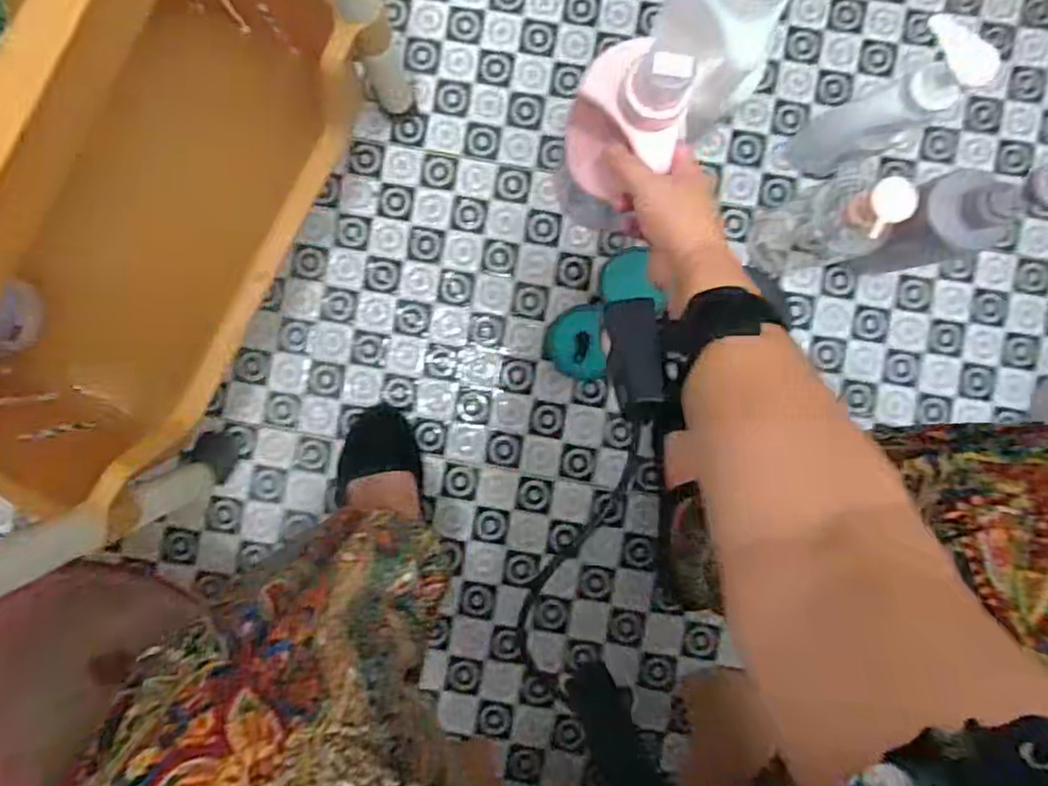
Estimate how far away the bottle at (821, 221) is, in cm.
56.9
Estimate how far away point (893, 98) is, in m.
0.541
